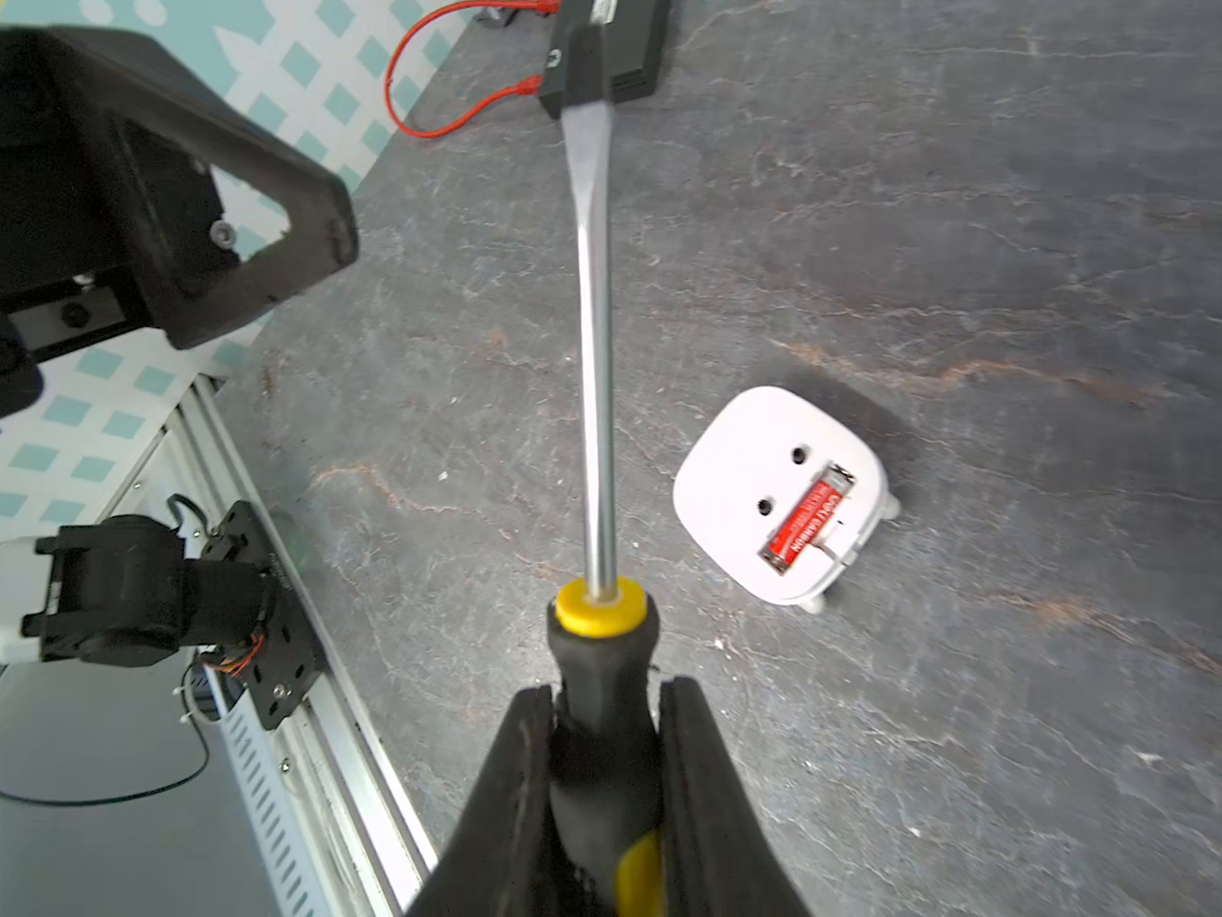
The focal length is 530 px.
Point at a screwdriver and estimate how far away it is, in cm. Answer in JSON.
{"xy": [602, 617], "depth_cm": 8.4}
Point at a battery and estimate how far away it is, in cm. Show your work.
Location: (814, 512)
Endpoints: (772, 566), (845, 470)
Apparent size = sqrt((845 - 772)^2 + (566 - 470)^2) = 121 px
Actual size ≈ 5.7 cm
Depth = focal length * actual size / apparent size = 530 * 5.7 / 121 = 25.0 cm
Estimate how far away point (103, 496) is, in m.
0.621
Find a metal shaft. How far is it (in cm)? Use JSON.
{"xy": [580, 141], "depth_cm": 7.2}
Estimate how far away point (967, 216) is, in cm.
30.1
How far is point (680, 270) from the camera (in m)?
0.374
